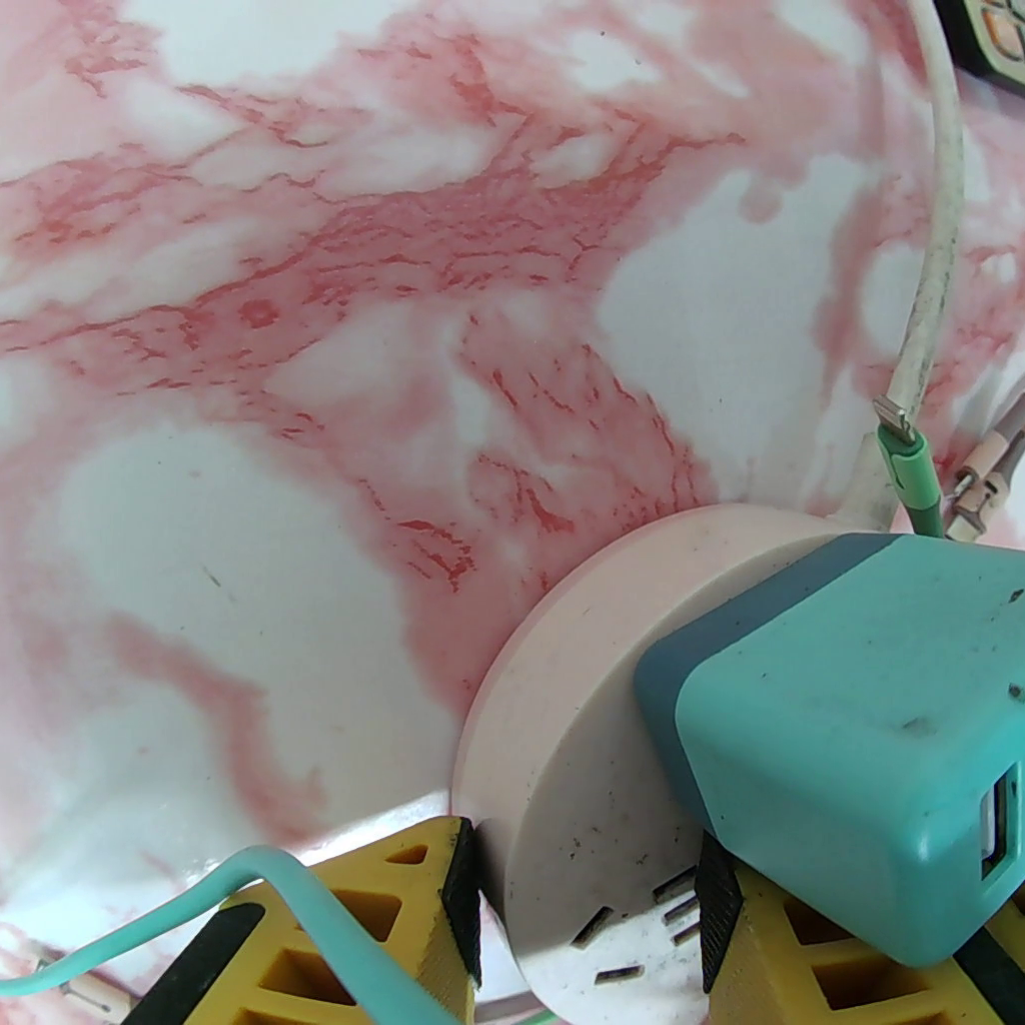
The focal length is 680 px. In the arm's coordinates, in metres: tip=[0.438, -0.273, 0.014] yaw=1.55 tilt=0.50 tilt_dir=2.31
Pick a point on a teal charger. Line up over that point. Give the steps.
Teal charger: pixel (875, 724)
Where the gripper would land: (551, 827)
Gap right in the picture ≈ 0.011 m
Gap up in the picture ≈ 0.034 m
Picture right, in the arm's axes = (cos(yaw), sin(yaw)) = (cos(1.55), sin(1.55)) = (0.021, 1.000)
Picture up, in the arm's axes = (-sin(yaw), cos(yaw)) = (-1.000, 0.021)
Move = gap right × picture right + gap up × picture up = 0.011 × (0.021, 1.000) + 0.034 × (-1.000, 0.021) = (-0.034, 0.012) m
New position = tip + move = (0.438, -0.273) + (-0.034, 0.012) = (0.404, -0.261) m
Distance to move = √((-0.034)² + 0.012²) = 0.036 m
Lined up before the move (within 0.02 m)? 0.036 ≥ 0.02, so no
